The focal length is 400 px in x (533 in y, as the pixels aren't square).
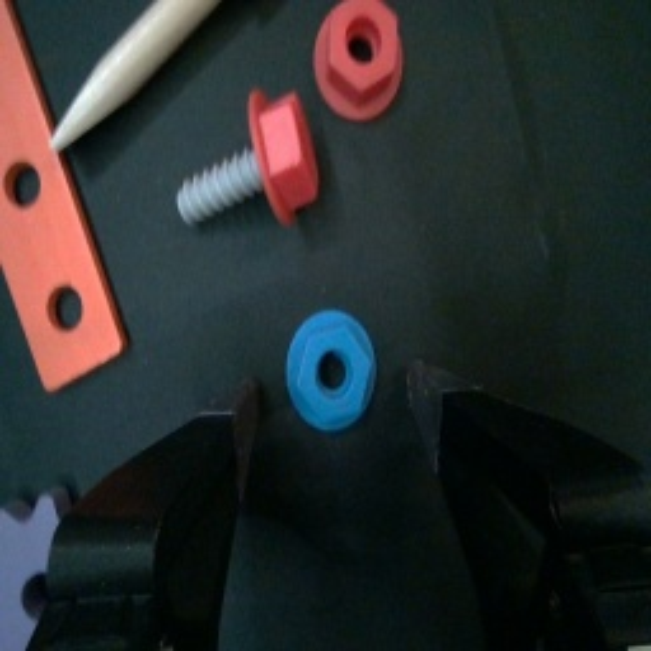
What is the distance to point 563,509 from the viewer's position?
0.235 ft

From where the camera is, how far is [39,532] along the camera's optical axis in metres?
0.143

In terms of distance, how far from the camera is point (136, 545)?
6.9cm

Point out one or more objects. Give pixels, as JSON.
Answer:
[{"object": "orange holed strip", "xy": [52, 235]}, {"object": "blue nut", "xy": [329, 367]}, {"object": "grey thread", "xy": [258, 174]}, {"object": "red nut", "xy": [354, 47]}]

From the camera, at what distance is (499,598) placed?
9.9 centimetres

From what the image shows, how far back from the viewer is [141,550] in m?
0.069

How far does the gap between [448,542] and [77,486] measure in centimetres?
14.4

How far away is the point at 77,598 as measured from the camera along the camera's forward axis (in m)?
0.068

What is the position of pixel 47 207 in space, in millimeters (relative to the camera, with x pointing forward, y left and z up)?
(147, 104, 34)

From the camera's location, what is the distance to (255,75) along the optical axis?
0.488ft

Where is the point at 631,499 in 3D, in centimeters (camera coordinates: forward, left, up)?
(7.2, -5.6, -2.4)

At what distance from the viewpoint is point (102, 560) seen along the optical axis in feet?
0.225
